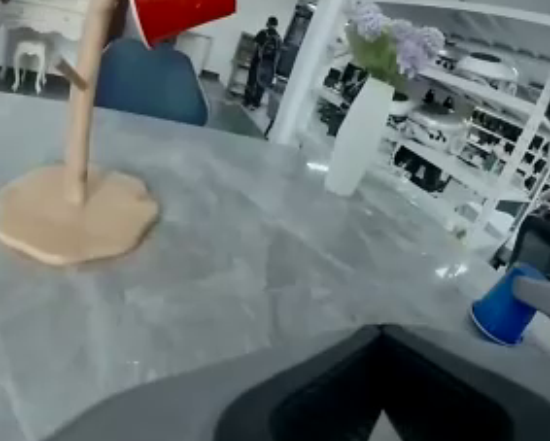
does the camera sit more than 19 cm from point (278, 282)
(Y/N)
Y
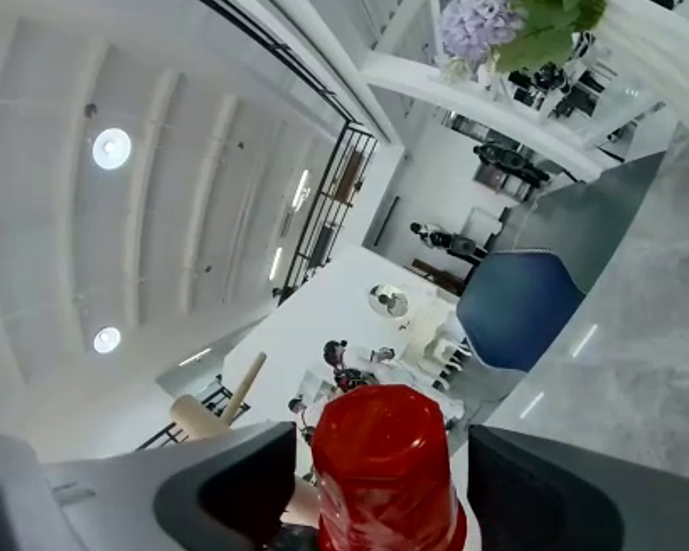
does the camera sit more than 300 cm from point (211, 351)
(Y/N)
Y
